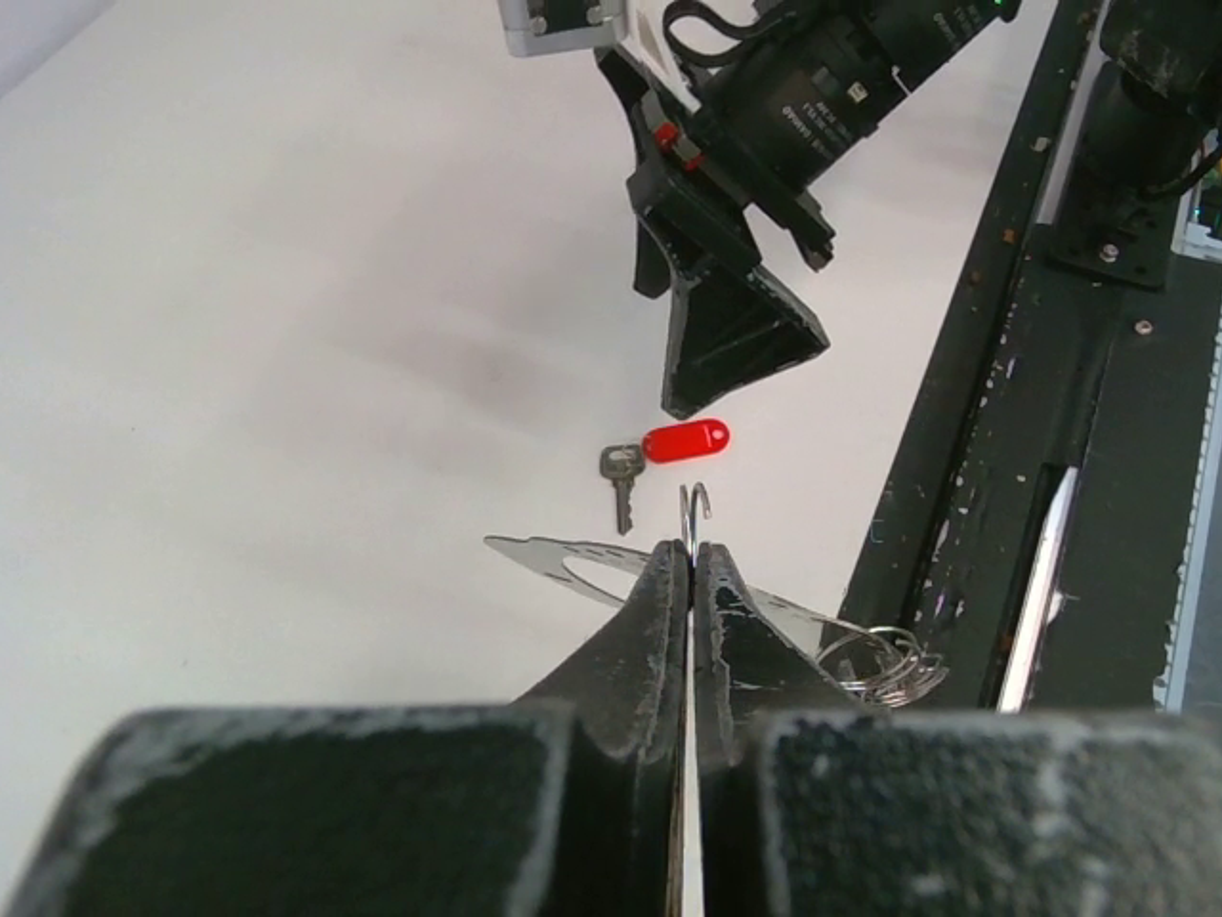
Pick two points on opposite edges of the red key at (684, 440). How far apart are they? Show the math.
Actual size ~ 4.9 cm
Edge pixels: (642, 449), (728, 432)
Size in the image = sqrt((728 - 642)**2 + (449 - 432)**2) = 88 px
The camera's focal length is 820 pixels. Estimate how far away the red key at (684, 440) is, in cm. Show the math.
Distance from the camera = focal length * actual size / size in the image = 820 * 4.9 / 88 = 45.7 cm
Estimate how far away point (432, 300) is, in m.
0.511
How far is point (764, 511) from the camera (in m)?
0.441
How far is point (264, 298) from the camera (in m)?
0.515
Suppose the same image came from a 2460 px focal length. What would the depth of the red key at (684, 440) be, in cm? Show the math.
Distance from the camera = focal length * actual size / size in the image = 2460 * 4.9 / 88 = 137.0 cm
